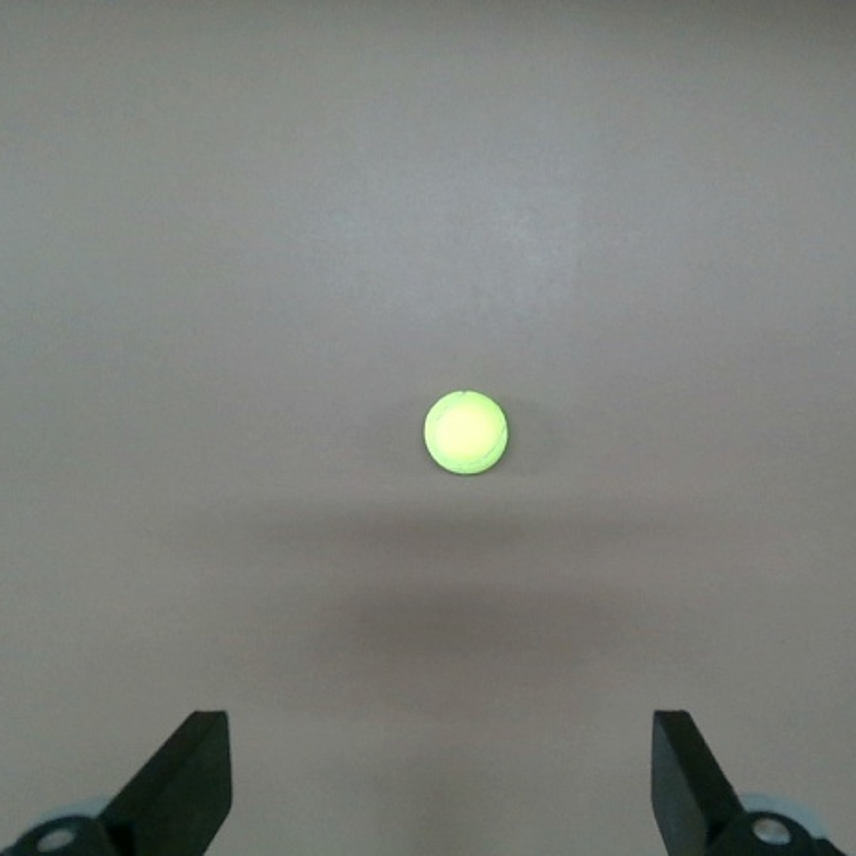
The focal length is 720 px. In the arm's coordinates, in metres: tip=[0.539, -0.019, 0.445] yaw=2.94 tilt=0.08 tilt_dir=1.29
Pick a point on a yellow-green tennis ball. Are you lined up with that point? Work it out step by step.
Yellow-green tennis ball: at (464, 424)
Going straight down, the gripper lands at: (478, 445)
Error right in the image: about -0.010 m
Error up in the image: about 0.017 m
Image right, in the arm's axes = (cos(yaw), sin(yaw)) = (cos(2.94), sin(2.94)) = (-0.980, 0.200)
Image up, in the arm's axes = (-sin(yaw), cos(yaw)) = (-0.200, -0.980)
Move = error right * image right + error up * image up = -0.010 * (-0.980, 0.200) + 0.017 * (-0.200, -0.980) = (0.006, -0.019) m
New position = tip + move = (0.539, -0.019) + (0.006, -0.019) = (0.545, -0.038) m
Distance to move = sqrt(0.006^2 + (-0.019)^2) = 0.01992 m
Lined up (within 0.02 m)? 0.01992 < 0.02, so yes
